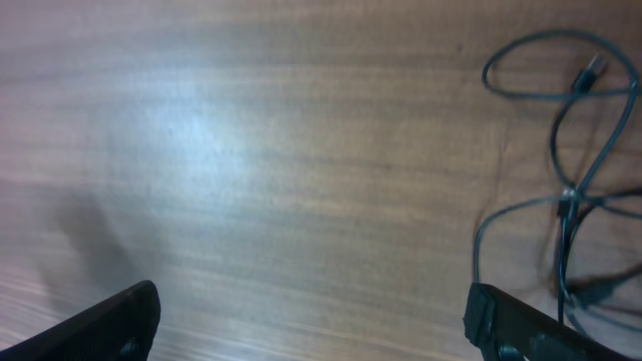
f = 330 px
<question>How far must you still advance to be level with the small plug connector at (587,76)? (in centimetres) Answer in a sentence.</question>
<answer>It's 21.9 cm.</answer>
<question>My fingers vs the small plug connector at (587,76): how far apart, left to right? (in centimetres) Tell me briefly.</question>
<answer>Looks like 23.1 cm to the right.</answer>
